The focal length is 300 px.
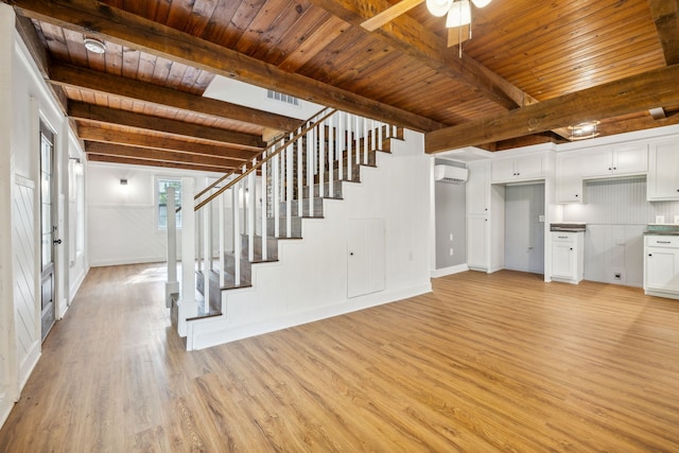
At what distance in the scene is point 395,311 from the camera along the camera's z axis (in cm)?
411

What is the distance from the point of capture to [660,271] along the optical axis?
4613 millimetres

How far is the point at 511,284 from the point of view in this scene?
5.56 m

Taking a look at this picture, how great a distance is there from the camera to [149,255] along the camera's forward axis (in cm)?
832

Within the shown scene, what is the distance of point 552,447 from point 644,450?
0.49 m

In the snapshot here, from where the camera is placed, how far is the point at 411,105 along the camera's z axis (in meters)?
4.31

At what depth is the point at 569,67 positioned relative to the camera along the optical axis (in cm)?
325

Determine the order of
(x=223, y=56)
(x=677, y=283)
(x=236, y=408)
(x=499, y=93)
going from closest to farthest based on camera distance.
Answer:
(x=236, y=408) → (x=223, y=56) → (x=499, y=93) → (x=677, y=283)

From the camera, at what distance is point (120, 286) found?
5410 millimetres

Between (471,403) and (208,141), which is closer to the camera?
(471,403)

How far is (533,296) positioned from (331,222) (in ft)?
11.5

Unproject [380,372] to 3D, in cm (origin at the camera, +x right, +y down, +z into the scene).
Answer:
(34, 121, 248)

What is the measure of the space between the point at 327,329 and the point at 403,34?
298 cm

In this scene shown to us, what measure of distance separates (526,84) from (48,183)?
19.0 ft

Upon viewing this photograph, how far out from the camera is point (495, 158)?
657 cm

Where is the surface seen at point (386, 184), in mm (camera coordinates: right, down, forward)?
(708, -636, 4484)

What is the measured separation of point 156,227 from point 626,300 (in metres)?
10.3

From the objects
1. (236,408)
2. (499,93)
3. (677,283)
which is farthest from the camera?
(677,283)

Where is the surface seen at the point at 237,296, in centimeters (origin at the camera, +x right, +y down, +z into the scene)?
(-107, 74, 314)

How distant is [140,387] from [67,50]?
318 centimetres

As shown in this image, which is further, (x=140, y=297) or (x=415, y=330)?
(x=140, y=297)

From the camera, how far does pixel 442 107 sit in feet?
14.5
